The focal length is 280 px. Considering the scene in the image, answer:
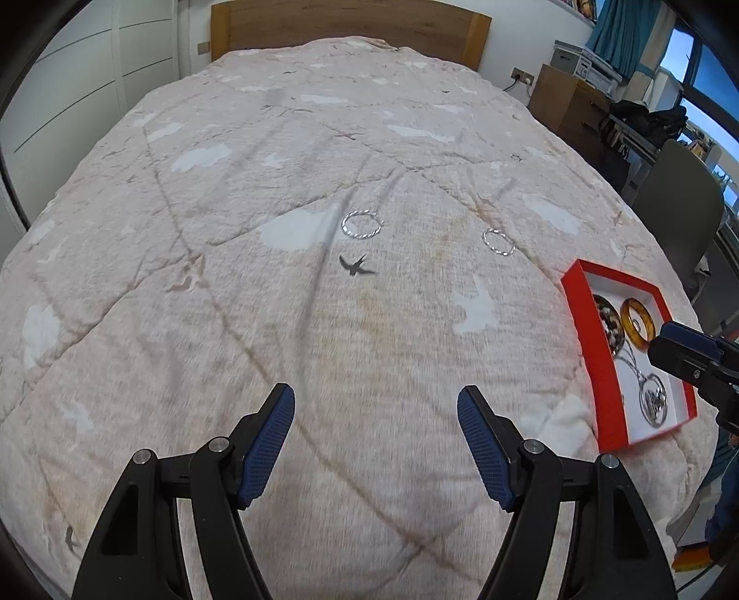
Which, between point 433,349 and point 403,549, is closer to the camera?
point 403,549

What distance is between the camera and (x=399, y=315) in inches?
8.48

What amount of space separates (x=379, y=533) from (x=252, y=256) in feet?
0.758

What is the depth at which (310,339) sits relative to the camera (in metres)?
0.194

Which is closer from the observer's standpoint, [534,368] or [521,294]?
[534,368]

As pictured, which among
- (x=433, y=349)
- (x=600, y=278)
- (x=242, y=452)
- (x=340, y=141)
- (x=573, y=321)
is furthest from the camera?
(x=340, y=141)

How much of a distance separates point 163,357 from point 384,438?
170mm

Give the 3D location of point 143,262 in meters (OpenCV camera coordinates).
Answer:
(-0.222, -0.050, 0.202)

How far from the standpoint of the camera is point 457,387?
192 mm

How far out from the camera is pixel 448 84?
76.9cm

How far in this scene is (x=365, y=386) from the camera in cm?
18.3

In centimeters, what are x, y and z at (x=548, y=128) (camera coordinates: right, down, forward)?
(105.3, -113.2, 121.2)

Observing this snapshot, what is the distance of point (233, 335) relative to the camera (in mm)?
186

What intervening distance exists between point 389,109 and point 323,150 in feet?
0.983

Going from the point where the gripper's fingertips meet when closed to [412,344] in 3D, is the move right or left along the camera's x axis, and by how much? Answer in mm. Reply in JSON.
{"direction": "right", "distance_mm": 27}

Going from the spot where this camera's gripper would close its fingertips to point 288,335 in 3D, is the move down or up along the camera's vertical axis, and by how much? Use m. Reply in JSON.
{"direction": "up", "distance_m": 0.020}

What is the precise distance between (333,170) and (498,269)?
0.224 meters

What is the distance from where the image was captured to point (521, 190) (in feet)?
1.215

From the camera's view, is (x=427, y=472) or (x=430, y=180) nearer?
(x=427, y=472)

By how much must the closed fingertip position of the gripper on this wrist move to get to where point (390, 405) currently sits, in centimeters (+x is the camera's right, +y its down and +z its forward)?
(1.0, 2.5, 4.8)

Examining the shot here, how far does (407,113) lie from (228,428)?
647 mm

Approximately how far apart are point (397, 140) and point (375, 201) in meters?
0.204

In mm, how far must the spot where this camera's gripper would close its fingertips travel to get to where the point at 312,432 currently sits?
64

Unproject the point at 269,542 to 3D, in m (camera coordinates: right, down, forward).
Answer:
(-0.065, 0.141, 0.124)

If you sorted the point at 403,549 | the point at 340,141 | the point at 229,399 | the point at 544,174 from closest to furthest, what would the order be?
1. the point at 403,549
2. the point at 229,399
3. the point at 340,141
4. the point at 544,174

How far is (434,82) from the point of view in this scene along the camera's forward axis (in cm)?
75.5

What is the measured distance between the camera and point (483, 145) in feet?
1.567
